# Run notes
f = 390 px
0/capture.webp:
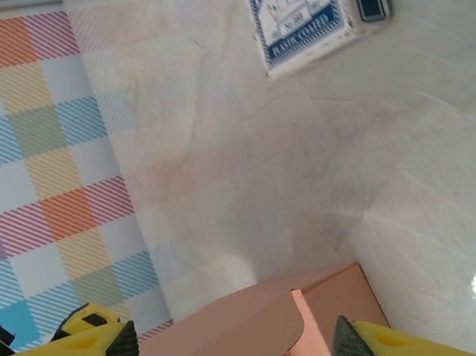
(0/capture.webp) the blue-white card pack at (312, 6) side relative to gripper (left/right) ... Right
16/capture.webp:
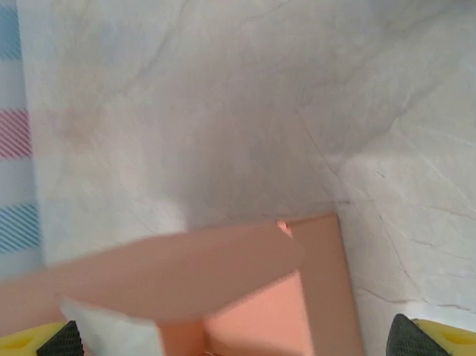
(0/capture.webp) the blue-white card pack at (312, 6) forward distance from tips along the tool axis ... 4.0 in
